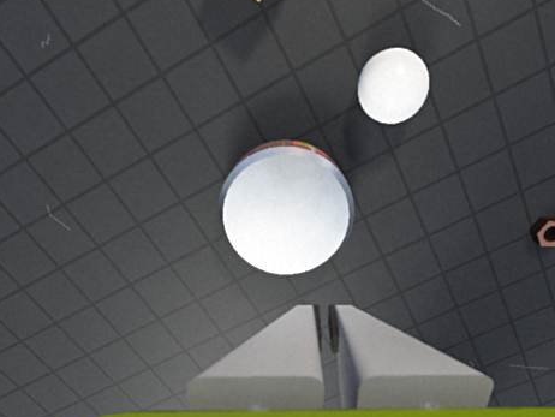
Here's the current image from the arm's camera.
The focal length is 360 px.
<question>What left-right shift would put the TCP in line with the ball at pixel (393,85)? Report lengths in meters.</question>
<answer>Around 0.043 meters right.</answer>
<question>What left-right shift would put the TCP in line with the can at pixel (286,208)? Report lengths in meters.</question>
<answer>Around 0.015 meters left.</answer>
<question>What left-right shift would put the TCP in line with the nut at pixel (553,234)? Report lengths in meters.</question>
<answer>Around 0.181 meters right.</answer>
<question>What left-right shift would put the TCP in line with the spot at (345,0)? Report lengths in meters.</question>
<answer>Around 0.021 meters right.</answer>
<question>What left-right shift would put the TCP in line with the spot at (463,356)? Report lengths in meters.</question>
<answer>Around 0.134 meters right.</answer>
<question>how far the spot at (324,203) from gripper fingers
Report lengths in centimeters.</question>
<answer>10.8 centimeters from the fingertips.</answer>
